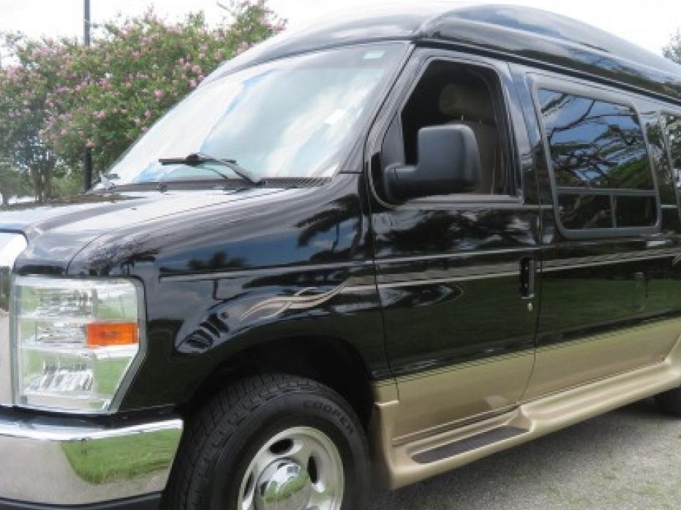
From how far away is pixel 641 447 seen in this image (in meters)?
4.57

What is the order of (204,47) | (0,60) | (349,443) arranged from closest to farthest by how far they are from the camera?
(349,443)
(204,47)
(0,60)

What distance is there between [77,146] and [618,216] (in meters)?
15.0

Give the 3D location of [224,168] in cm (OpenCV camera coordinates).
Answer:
(-48, -35, 305)

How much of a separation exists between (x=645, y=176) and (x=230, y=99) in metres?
2.48

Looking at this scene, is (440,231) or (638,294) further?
(638,294)

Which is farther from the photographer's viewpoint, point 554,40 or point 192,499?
point 554,40

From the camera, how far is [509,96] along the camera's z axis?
3555 mm

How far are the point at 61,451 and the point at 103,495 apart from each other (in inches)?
7.8

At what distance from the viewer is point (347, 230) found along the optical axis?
2.74m

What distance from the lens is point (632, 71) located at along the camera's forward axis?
456 cm

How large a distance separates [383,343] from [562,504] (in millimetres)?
1480

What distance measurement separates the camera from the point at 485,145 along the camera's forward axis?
367 cm

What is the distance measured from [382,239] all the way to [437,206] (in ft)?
1.16

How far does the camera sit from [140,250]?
226cm

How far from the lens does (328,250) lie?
8.82 feet

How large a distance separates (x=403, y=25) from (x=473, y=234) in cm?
93

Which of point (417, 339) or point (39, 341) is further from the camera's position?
point (417, 339)

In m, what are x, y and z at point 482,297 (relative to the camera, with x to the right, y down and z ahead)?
(0.62, 0.19, 3.27)

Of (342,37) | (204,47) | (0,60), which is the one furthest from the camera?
(0,60)

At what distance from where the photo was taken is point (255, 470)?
260 centimetres

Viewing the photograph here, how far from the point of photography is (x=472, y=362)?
3273 millimetres

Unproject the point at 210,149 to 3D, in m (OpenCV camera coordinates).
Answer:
(-0.57, -0.46, 3.28)
